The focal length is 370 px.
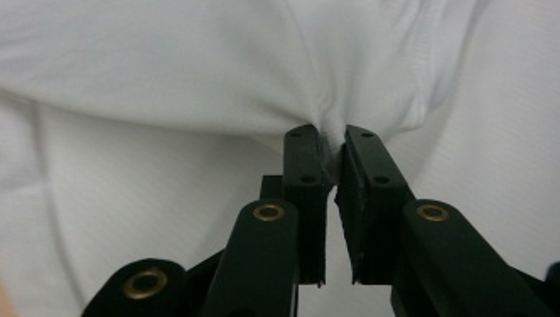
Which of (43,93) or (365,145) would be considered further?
(43,93)

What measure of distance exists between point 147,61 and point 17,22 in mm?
73

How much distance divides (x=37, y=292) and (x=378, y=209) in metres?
0.143

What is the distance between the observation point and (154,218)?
0.158 m

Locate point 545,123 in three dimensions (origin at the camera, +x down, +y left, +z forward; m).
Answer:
(-0.016, -0.123, 0.162)

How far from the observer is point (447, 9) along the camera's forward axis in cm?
18.5

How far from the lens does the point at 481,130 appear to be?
0.163m

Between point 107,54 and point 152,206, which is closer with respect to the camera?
point 152,206

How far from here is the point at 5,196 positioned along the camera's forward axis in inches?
6.48

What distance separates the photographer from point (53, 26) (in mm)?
189

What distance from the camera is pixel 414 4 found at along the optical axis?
18.5cm

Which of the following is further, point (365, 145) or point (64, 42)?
point (64, 42)

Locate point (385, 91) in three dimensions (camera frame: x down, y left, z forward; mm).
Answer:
(-29, -46, 158)

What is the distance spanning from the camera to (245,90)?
6.52 inches

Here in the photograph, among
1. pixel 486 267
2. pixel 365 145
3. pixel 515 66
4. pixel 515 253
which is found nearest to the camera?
pixel 486 267

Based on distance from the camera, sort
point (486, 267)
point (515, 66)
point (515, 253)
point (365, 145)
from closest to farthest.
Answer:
point (486, 267) < point (365, 145) < point (515, 253) < point (515, 66)

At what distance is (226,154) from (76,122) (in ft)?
0.240

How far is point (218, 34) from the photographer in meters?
0.180

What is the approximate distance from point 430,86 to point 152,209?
0.445 ft

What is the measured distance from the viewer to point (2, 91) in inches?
7.15

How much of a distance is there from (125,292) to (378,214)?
0.174 feet

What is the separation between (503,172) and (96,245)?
17.7 cm

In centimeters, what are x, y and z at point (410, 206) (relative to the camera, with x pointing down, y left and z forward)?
(1.0, -2.8, 7.8)
